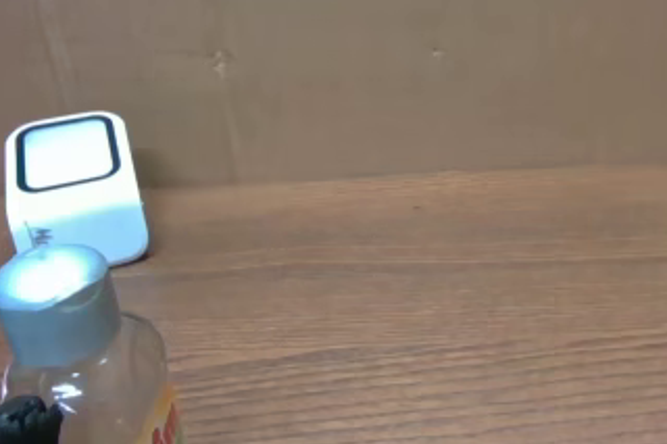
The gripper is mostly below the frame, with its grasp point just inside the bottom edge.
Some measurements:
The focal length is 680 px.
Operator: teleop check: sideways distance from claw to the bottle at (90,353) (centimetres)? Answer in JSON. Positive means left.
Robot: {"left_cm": 9.2}
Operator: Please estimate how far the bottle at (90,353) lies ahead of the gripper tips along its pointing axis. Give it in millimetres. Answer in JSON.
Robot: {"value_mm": 81}
